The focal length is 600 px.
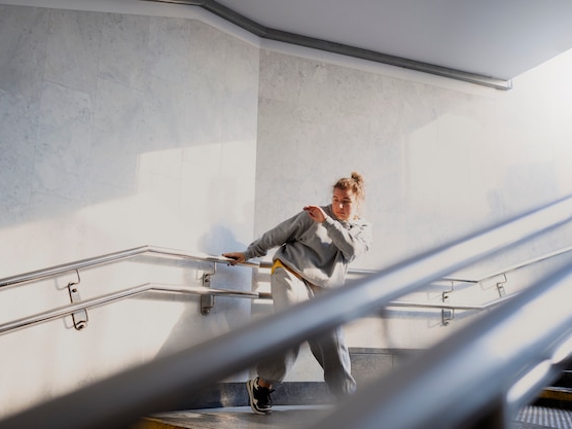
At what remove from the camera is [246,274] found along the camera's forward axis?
4.49 meters

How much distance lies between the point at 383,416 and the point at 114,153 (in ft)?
12.6

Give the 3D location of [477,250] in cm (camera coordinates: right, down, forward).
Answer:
(26, 5, 82)

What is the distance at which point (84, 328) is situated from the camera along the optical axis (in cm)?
358

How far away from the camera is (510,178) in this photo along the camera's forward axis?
599cm

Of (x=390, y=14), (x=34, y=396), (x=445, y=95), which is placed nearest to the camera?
(x=34, y=396)

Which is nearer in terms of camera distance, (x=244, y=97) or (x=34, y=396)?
(x=34, y=396)

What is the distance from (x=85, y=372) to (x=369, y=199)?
8.97ft

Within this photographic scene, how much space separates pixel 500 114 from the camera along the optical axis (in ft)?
19.9

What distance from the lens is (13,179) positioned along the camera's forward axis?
3439 millimetres

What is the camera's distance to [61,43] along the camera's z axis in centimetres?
381

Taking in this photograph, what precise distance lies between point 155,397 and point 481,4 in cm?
483

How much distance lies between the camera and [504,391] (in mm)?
422

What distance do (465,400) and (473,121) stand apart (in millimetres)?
5874

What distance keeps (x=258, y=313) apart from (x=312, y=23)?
2.38 m

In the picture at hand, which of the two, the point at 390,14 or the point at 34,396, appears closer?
the point at 34,396

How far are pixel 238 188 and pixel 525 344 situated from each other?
4.16 metres

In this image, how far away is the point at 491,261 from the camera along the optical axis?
18.8ft

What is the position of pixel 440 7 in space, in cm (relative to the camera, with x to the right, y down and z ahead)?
(120, -160, 467)

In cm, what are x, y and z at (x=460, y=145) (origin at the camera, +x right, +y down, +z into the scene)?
(167, -66, 578)

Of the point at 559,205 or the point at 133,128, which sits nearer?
the point at 559,205

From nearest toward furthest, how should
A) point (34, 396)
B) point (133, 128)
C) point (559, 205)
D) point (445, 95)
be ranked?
point (559, 205) < point (34, 396) < point (133, 128) < point (445, 95)

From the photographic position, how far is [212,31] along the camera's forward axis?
183 inches
